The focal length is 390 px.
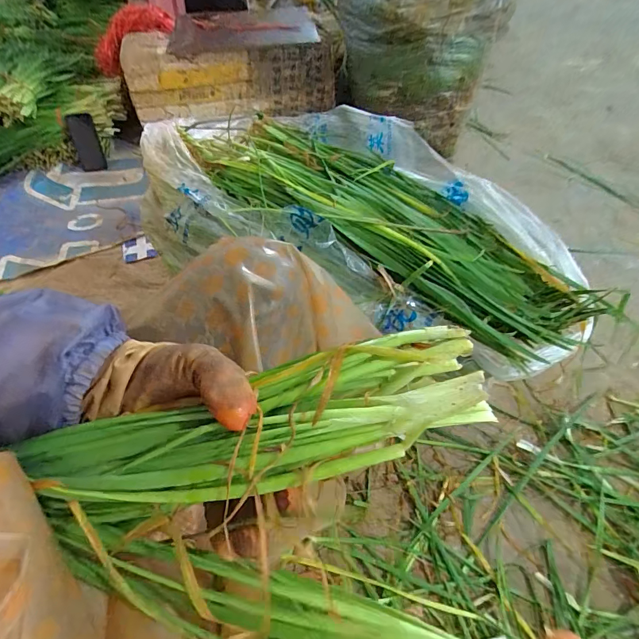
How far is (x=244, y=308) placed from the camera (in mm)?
279

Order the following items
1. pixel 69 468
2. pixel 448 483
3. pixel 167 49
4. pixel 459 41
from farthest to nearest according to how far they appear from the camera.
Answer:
1. pixel 167 49
2. pixel 459 41
3. pixel 448 483
4. pixel 69 468

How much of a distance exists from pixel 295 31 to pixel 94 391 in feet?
3.90

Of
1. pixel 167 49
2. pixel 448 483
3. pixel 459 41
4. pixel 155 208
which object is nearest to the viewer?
pixel 155 208

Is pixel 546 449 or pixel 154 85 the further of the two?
pixel 154 85

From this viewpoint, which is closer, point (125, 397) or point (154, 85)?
point (125, 397)

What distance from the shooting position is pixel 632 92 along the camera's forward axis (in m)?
1.32

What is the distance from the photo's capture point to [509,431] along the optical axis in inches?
26.42

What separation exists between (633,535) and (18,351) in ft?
2.53

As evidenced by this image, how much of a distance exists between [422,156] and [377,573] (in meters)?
0.60

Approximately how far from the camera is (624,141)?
1.20 m

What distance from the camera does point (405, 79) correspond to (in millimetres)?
1011

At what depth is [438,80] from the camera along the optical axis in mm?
991

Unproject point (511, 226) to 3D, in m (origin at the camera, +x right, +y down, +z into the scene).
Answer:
(0.266, -0.130, 0.539)

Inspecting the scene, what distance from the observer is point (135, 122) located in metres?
1.18

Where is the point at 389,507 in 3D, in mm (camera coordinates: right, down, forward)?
(108, 291, 602)

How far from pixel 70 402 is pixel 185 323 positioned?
0.283 ft

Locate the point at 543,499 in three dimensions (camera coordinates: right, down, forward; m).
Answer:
(0.349, 0.281, 0.606)

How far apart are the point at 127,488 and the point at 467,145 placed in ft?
4.46

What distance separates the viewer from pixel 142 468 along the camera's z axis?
0.20 metres

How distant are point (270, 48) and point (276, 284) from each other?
3.290ft

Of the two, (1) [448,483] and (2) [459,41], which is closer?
(1) [448,483]

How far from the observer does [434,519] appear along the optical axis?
588 millimetres
